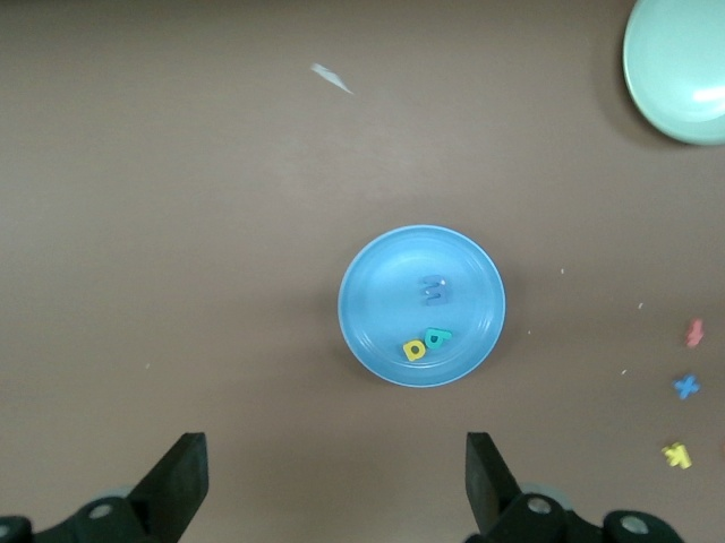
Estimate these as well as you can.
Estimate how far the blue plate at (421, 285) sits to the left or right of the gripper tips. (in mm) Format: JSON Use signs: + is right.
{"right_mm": 78}

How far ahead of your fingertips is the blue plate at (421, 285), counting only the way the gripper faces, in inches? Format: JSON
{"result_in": 14.7}

